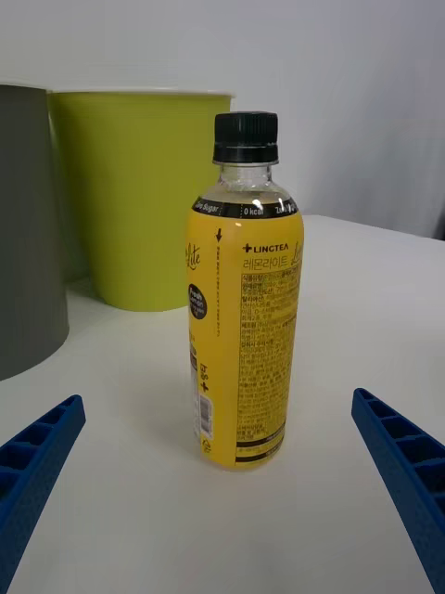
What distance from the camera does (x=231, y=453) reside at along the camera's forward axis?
225 mm

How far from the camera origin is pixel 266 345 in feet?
0.630

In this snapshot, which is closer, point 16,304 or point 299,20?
point 16,304

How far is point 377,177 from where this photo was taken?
2.972 feet

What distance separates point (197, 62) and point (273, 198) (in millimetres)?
464

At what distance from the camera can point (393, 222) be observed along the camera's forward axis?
102.8 centimetres

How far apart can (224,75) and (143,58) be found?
139 mm

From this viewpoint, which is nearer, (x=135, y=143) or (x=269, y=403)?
(x=269, y=403)

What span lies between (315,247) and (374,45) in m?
0.465

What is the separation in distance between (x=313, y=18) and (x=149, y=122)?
491mm

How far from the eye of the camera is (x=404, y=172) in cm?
97.4

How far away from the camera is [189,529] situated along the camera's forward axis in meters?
0.195

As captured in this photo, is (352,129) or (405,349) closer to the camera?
(405,349)

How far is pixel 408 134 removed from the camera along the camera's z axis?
920 mm

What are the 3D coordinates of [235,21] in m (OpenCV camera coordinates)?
(0.021, -0.418, 0.545)

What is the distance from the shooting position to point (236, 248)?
0.167 metres

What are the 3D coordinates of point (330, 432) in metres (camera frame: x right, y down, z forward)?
(0.078, 0.096, 0.260)

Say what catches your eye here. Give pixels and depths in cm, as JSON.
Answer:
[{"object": "gray bin", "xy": [23, 231], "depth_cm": 28.4}, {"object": "light green bin", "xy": [139, 191], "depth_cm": 36.0}, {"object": "small PET bottle", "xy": [243, 305], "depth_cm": 18.0}]
